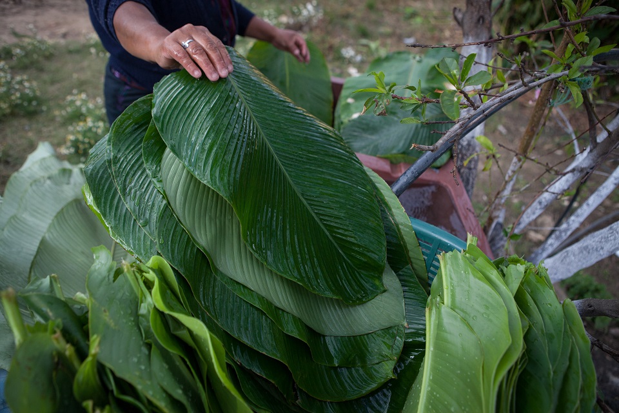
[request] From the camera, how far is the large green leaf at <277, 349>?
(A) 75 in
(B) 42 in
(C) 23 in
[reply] C
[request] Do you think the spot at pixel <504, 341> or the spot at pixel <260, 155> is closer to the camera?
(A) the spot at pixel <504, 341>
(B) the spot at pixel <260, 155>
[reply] A
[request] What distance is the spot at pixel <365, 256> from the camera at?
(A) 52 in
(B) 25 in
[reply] B
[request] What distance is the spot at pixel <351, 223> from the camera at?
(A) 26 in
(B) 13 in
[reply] A
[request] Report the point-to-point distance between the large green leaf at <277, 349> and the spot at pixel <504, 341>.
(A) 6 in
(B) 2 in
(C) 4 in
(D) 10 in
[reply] D
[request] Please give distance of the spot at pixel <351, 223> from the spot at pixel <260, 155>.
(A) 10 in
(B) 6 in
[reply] B
